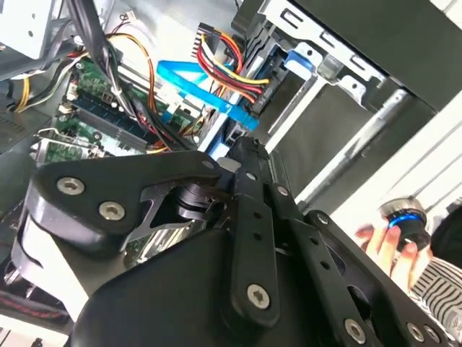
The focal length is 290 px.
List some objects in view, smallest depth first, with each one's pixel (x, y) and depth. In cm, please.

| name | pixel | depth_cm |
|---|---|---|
| black cable bundle | [83, 14] | 18.7 |
| black cable bundle | [55, 45] | 23.3 |
| black cable bundle | [55, 79] | 32.0 |
| green circuit board | [90, 79] | 32.2 |
| green circuit board | [71, 126] | 35.0 |
| green circuit board | [55, 152] | 37.3 |

